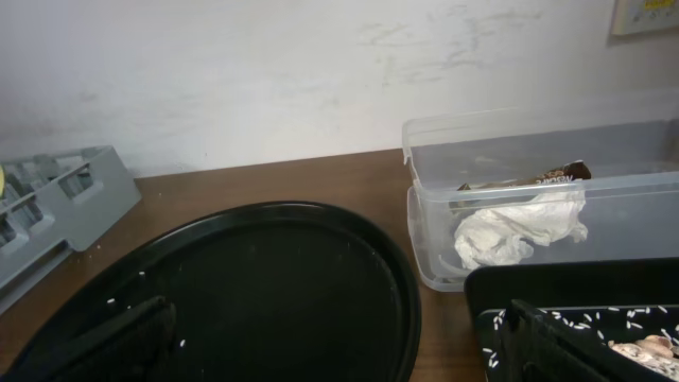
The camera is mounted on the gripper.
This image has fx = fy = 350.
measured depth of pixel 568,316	27.0 cm
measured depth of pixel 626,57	50.5 cm
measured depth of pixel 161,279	39.8 cm
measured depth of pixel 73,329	34.7 cm
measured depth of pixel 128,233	51.3 cm
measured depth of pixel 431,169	45.6 cm
